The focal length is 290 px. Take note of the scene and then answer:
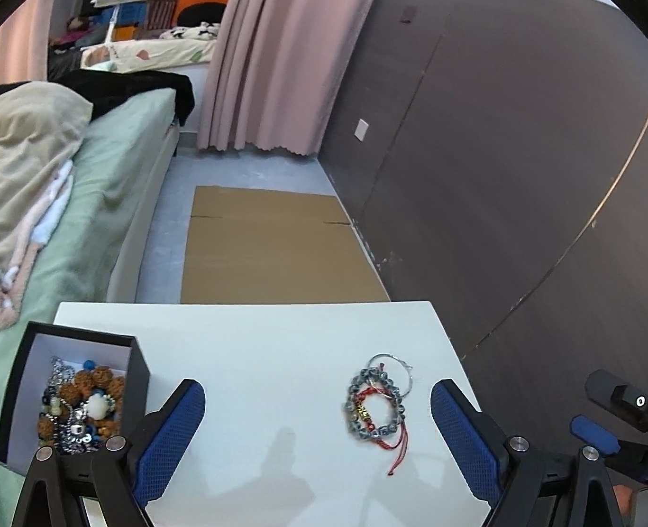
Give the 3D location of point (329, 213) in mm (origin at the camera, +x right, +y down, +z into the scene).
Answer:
(24, -229, 1318)

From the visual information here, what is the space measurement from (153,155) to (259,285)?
0.534m

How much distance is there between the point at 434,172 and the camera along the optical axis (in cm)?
82.6

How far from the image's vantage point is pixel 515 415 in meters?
0.496

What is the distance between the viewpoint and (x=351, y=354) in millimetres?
278

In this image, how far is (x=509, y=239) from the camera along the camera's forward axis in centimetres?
58.3

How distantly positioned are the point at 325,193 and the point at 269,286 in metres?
0.711

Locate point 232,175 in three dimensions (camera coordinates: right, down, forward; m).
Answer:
(-0.443, -0.440, 1.347)

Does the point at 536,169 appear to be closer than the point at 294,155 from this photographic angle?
Yes

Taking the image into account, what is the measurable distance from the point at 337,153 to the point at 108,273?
4.233 ft

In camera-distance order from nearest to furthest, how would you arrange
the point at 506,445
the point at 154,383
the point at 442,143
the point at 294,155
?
1. the point at 506,445
2. the point at 154,383
3. the point at 442,143
4. the point at 294,155

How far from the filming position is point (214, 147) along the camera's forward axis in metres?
1.507

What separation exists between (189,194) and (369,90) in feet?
3.048

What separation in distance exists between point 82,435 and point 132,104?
38.36 inches

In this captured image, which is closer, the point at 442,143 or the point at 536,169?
the point at 536,169

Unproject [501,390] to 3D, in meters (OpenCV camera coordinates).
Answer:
(0.428, 0.286, 0.554)

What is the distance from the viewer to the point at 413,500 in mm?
180

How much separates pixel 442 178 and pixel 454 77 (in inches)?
13.76

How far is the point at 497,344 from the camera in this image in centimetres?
59.1

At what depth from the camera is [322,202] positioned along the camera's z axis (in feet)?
4.496

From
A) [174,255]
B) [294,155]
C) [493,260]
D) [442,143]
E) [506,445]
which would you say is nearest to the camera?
[506,445]

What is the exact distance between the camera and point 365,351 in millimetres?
284

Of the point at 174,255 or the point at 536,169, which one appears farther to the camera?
the point at 174,255
